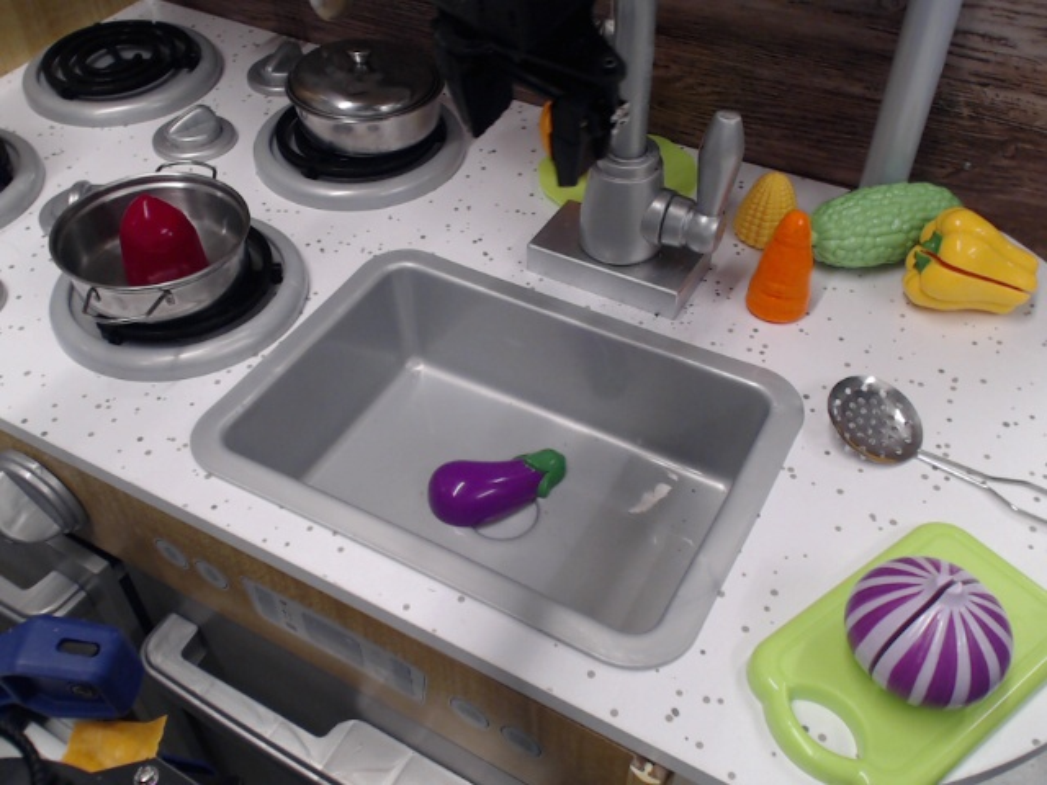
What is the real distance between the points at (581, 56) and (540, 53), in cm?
1.6
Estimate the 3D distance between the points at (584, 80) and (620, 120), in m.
0.02
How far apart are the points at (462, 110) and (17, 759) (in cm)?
31.0
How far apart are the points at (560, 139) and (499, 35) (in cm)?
4.8
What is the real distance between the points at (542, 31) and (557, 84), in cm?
2.3
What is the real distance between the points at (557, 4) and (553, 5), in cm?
0.2
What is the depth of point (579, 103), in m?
0.39
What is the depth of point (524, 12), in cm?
37.3
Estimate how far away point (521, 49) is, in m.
0.39
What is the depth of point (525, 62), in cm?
41.2
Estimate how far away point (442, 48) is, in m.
0.42
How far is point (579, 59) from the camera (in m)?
0.38
